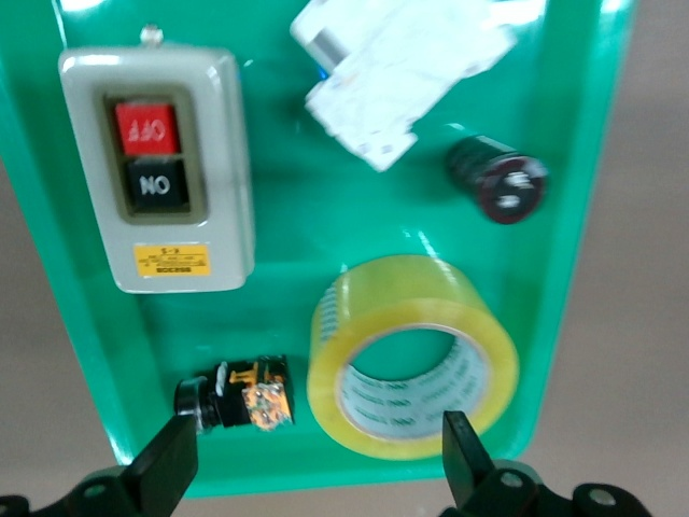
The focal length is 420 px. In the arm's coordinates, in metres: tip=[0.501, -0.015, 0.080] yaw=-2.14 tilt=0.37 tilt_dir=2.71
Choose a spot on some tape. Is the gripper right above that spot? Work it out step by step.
Tape: at (404, 290)
Where the gripper would land: (321, 341)
Offset right in the image ≈ 0.042 m
Offset up in the image ≈ 0.024 m
Image right, in the arm's axes = (cos(yaw), sin(yaw)) = (cos(-2.14), sin(-2.14)) = (-0.539, -0.842)
Image up, in the arm's axes = (-sin(yaw), cos(yaw)) = (0.842, -0.539)
Move = offset right × image right + offset up × image up = 0.042 × (-0.539, -0.842) + 0.024 × (0.842, -0.539) = (-0.002, -0.048) m
Goal = tip + move = (0.501, -0.015) + (-0.002, -0.048) = (0.499, -0.063) m
Distance to move = √((-0.002)² + (-0.048)²) = 0.048 m
Lined up (within 0.02 m)? 0.048 ≥ 0.02, so no
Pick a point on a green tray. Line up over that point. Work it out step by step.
Green tray: at (280, 280)
Where the gripper would land: (321, 341)
Offset right in the image ≈ -0.023 m
Offset up in the image ≈ 0.013 m
Image right, in the arm's axes = (cos(yaw), sin(yaw)) = (cos(-2.14), sin(-2.14)) = (-0.539, -0.842)
Image up, in the arm's axes = (-sin(yaw), cos(yaw)) = (0.842, -0.539)
Move = offset right × image right + offset up × image up = -0.023 × (-0.539, -0.842) + 0.013 × (0.842, -0.539) = (0.023, 0.012) m
Goal = tip + move = (0.501, -0.015) + (0.023, 0.012) = (0.524, -0.003) m
Distance to move = √(0.023² + 0.012²) = 0.026 m
Lined up already (within 0.02 m)? 0.026 ≥ 0.02, so no
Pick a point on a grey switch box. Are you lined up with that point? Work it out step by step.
Grey switch box: at (162, 173)
Where the gripper would land: (321, 341)
Offset right in the image ≈ -0.057 m
Offset up in the image ≈ 0.089 m
Image right, in the arm's axes = (cos(yaw), sin(yaw)) = (cos(-2.14), sin(-2.14)) = (-0.539, -0.842)
Image up, in the arm's axes = (-sin(yaw), cos(yaw)) = (0.842, -0.539)
Move = offset right × image right + offset up × image up = -0.057 × (-0.539, -0.842) + 0.089 × (0.842, -0.539) = (0.106, 0.000) m
Goal = tip + move = (0.501, -0.015) + (0.106, 0.000) = (0.607, -0.015) m
Distance to move = √(0.106² + 0.000²) = 0.106 m
Lined up (within 0.02 m)? 0.106 ≥ 0.02, so no
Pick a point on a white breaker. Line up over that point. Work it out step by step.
White breaker: at (398, 65)
Where the gripper would land: (321, 341)
Offset right in the image ≈ 0.036 m
Offset up in the image ≈ 0.125 m
Image right, in the arm's axes = (cos(yaw), sin(yaw)) = (cos(-2.14), sin(-2.14)) = (-0.539, -0.842)
Image up, in the arm's axes = (-sin(yaw), cos(yaw)) = (0.842, -0.539)
Move = offset right × image right + offset up × image up = 0.036 × (-0.539, -0.842) + 0.125 × (0.842, -0.539) = (0.086, -0.098) m
Goal = tip + move = (0.501, -0.015) + (0.086, -0.098) = (0.587, -0.113) m
Distance to move = √(0.086² + (-0.098)²) = 0.130 m
Lined up already (within 0.02 m)? 0.130 ≥ 0.02, so no
